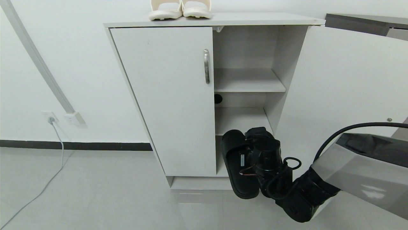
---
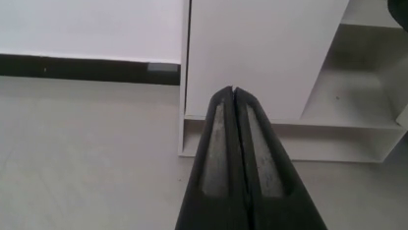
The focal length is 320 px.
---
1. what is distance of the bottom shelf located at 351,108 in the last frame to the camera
Somewhere near 639 mm.
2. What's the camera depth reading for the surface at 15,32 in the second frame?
The depth is 710 mm.
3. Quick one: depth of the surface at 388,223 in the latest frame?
About 616 mm.
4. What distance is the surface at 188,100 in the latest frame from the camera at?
551 mm from the camera.
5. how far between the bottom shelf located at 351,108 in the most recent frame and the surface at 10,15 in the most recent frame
Roughly 747 mm.
